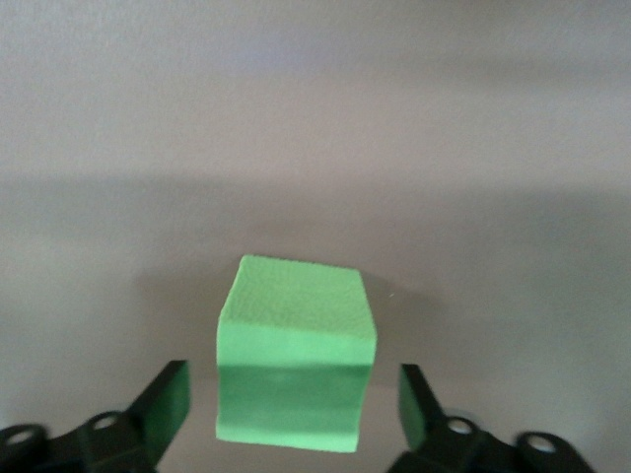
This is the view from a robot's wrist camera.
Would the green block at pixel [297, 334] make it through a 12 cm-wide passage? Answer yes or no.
Yes
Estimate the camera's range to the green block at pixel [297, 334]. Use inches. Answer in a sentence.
The green block at pixel [297, 334] has a depth from the camera of 5.4 in.
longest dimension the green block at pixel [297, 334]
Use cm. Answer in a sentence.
Based on the photo, the length of the green block at pixel [297, 334] is estimated at 8.2 cm.
